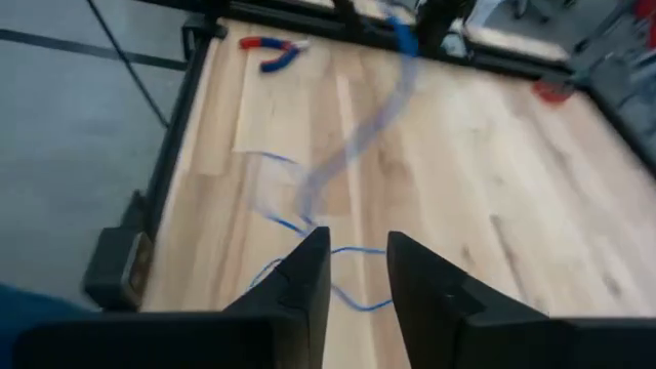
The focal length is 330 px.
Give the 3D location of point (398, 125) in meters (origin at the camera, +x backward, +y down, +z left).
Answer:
(-0.462, -0.085, -0.096)

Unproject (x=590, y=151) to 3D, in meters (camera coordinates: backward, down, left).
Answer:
(-0.549, -0.059, -0.437)

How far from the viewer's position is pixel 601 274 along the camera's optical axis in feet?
1.285

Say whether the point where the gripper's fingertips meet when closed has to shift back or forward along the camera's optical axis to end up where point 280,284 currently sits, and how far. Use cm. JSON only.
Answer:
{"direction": "back", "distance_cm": 4.2}

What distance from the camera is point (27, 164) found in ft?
3.483

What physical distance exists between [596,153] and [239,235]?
589mm

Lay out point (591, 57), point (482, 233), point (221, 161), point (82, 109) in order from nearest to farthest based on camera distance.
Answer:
point (221, 161), point (482, 233), point (82, 109), point (591, 57)

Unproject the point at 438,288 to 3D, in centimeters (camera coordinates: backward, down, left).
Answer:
(-6.8, 2.1, -2.2)

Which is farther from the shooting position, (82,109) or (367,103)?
(82,109)

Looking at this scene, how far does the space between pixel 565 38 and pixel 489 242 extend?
3468 mm

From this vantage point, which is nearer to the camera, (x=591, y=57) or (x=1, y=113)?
(x=1, y=113)

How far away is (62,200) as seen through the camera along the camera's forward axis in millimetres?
1022

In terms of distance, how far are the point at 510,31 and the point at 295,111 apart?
9.866 ft

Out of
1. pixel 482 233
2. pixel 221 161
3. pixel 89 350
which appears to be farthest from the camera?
pixel 482 233

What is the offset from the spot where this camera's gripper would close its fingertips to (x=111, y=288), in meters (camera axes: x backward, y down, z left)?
(-0.104, 0.048, 0.152)

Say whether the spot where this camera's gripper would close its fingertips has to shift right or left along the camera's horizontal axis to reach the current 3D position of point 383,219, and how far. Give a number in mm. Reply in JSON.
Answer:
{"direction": "right", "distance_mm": 48}

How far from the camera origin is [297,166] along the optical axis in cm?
37.5

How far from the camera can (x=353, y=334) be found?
0.282 metres

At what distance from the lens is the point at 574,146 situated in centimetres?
54.5

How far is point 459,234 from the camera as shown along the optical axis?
1.231ft

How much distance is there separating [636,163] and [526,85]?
0.222 metres

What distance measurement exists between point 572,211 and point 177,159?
0.501 meters

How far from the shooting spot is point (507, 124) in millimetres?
531

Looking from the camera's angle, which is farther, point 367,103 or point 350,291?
point 367,103

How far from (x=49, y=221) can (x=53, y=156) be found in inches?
10.13

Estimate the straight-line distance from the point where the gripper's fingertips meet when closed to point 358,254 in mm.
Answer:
226

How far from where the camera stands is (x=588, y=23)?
3.187 m
